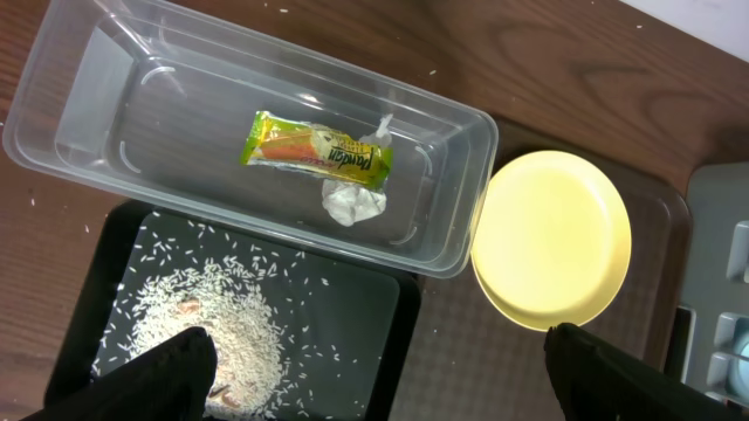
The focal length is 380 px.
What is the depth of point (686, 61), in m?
0.460
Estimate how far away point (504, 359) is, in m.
0.399
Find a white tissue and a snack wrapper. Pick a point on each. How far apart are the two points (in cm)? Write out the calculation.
White tissue: at (352, 204), depth ≈ 34.2 cm
Snack wrapper: at (302, 146), depth ≈ 34.0 cm
Offset in the image plane ≈ 6.8 cm
Depth offset = 34.2 − 34.0 = 0.2 cm
Total distance = √(offset in the image plane² + depth offset²) = √(6.8² + 0.2²) = 6.8 cm
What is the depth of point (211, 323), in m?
0.350
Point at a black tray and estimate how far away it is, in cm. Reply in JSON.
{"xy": [365, 308], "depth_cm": 37.7}
